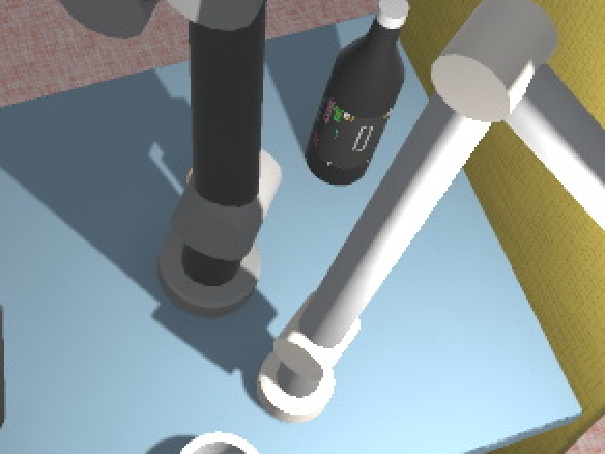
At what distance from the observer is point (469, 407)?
163.9 cm

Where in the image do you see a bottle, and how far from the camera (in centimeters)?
(359,98), 157.6 centimeters

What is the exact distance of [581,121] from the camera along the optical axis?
1.030 meters

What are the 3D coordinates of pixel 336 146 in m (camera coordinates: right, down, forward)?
(0.038, -0.089, 1.666)

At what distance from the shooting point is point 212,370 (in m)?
1.609

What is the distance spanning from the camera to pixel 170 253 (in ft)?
5.329

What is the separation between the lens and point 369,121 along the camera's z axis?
161.4 centimetres

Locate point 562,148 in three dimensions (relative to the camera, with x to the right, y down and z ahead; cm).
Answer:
(17.7, -5.3, 103.1)

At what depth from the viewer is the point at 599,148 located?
1038mm

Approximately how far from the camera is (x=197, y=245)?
4.957 ft

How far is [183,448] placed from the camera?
1512 mm

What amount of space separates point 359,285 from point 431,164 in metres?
0.228
